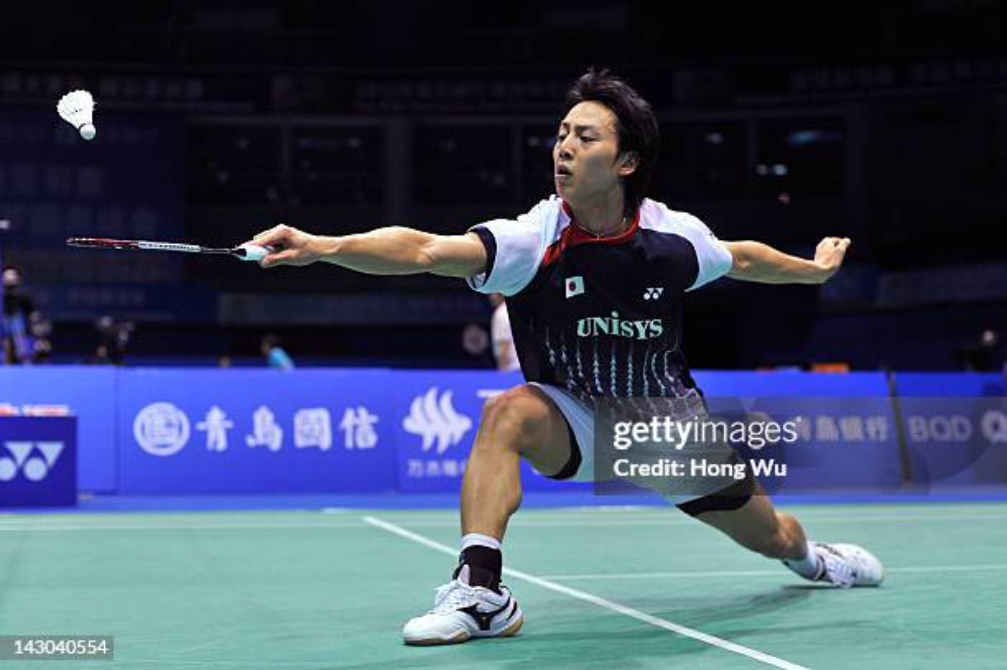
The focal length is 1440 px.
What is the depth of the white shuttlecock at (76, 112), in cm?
399.0
